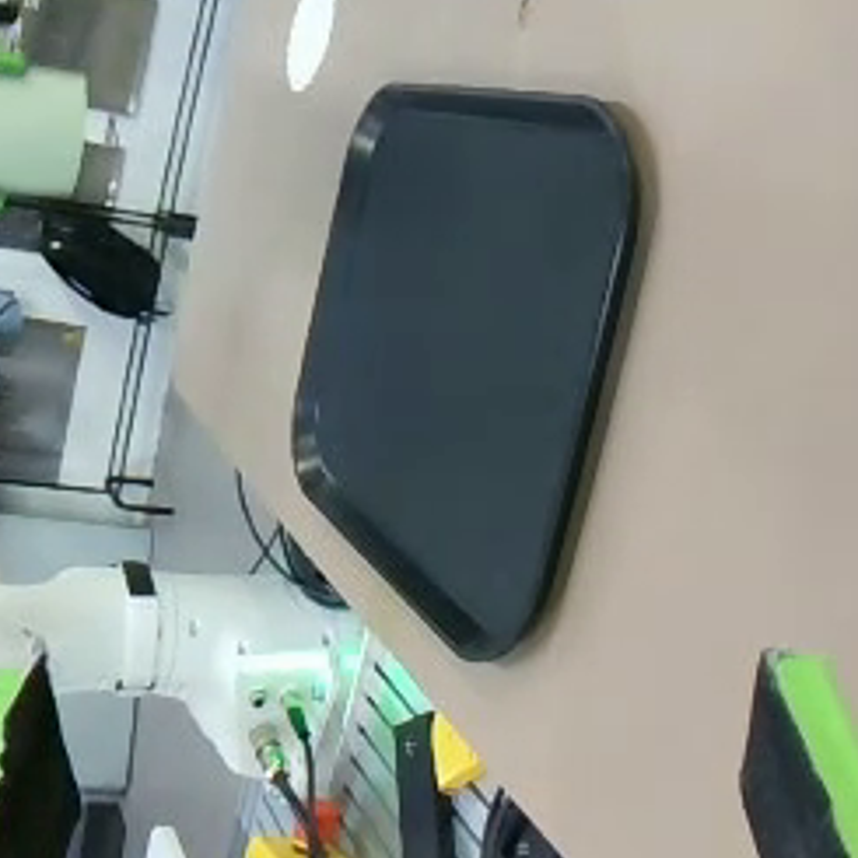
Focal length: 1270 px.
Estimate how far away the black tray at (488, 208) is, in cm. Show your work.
Physical span ≈ 26.6 cm
Edges: (407, 602), (513, 91)
Apparent span = √((513 − 407)² + (602 − 91)²) = 522 px
Depth = focal length × physical span ÷ apparent span = 1270 × 26.6 ÷ 522 = 64.7 cm
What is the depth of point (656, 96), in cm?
52.2
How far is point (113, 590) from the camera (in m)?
1.042
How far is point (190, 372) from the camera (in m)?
1.150
